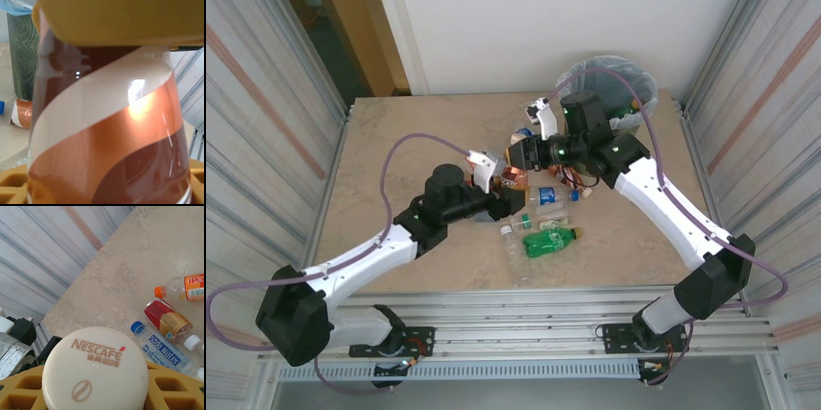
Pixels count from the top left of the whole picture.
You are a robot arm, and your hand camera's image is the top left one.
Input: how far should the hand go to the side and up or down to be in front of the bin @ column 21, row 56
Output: left: 17.6 cm and up: 0.9 cm
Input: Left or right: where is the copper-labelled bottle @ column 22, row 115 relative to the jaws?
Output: left
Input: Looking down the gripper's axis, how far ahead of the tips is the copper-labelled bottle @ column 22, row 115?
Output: about 21.1 cm
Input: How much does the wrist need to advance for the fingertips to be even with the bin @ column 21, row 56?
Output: about 26.4 cm
